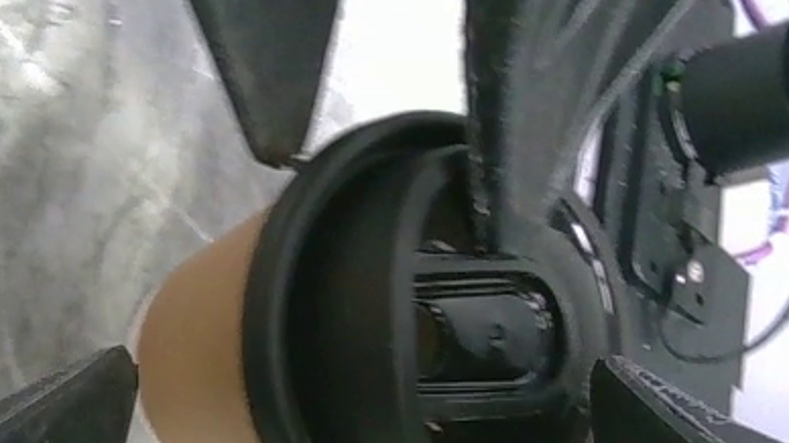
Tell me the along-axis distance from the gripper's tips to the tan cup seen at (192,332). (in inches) 0.4
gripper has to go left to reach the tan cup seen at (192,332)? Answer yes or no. Yes
